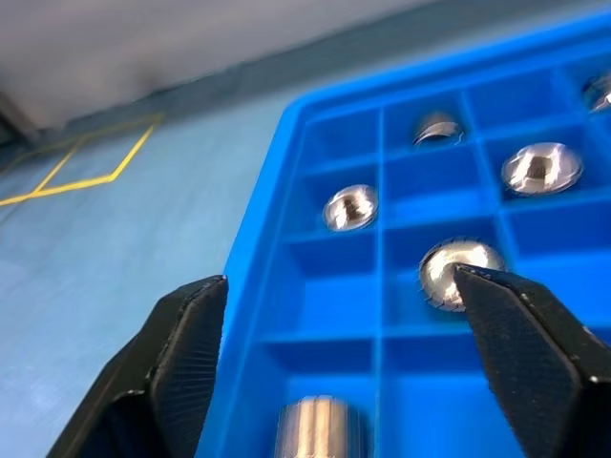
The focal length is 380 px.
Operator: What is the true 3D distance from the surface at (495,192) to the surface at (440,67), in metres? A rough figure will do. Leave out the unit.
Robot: 0.08
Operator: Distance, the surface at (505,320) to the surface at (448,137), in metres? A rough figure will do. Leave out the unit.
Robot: 0.15
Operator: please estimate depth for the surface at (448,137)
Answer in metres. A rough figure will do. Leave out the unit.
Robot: 0.20
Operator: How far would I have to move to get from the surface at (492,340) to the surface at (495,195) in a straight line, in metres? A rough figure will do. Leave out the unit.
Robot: 0.10
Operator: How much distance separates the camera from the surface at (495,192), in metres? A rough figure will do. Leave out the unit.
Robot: 0.17
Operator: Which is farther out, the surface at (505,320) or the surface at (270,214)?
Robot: surface at (270,214)
